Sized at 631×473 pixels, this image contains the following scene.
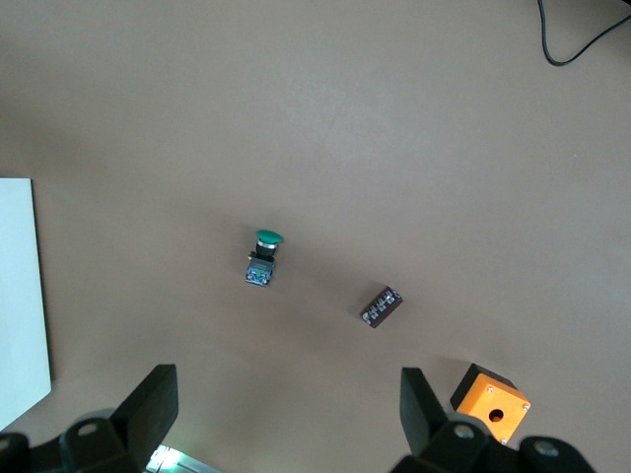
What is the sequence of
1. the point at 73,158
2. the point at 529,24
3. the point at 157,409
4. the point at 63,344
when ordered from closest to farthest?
the point at 157,409, the point at 529,24, the point at 73,158, the point at 63,344

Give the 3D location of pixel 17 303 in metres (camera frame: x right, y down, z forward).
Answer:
(-0.443, 0.096, 0.556)

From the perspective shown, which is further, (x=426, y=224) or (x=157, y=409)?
(x=426, y=224)

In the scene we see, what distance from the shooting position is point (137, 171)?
57.1cm

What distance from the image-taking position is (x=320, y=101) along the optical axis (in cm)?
54.2

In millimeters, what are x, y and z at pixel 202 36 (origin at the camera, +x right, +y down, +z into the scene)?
(-163, -284, 534)

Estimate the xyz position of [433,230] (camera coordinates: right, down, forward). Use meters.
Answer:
(0.171, -0.012, 0.567)

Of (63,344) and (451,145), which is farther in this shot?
(63,344)

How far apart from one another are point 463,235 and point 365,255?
14.9 centimetres

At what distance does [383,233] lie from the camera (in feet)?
1.872

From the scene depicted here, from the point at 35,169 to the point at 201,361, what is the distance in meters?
0.392

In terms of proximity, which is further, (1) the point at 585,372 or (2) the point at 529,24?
(1) the point at 585,372

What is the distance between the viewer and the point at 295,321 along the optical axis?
60.0cm

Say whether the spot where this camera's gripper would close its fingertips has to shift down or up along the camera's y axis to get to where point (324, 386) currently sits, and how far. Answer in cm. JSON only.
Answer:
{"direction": "down", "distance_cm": 18.1}

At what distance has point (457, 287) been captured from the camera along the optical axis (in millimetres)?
580

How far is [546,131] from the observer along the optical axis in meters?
0.537

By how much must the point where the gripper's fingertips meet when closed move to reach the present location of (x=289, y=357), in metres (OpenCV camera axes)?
(-0.035, 0.131, 0.447)

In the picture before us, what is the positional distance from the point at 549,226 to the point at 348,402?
413 millimetres

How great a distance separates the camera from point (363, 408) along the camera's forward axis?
0.620 meters

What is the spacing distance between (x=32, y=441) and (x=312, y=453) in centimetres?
48.7

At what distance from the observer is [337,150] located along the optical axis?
21.77 inches

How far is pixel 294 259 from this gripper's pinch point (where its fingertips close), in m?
0.421

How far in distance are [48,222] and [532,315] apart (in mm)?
765

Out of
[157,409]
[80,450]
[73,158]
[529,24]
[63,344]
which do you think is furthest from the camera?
[63,344]

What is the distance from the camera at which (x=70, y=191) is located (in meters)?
0.581

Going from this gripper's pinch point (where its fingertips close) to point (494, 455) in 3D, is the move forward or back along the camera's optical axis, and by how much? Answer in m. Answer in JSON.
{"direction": "back", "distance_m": 0.063}

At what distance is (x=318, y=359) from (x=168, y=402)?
48.8 centimetres
